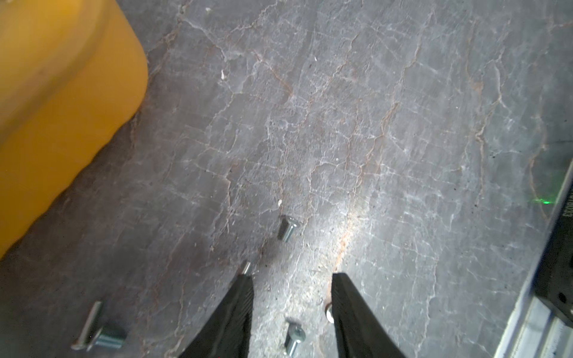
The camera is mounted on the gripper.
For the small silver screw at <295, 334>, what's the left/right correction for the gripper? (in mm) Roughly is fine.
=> right by 4 mm
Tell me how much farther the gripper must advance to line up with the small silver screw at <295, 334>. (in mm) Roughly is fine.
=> 10 mm
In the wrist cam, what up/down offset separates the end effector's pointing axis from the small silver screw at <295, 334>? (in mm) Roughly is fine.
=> down by 59 mm
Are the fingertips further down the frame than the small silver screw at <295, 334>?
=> no
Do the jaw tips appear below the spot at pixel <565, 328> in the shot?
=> no
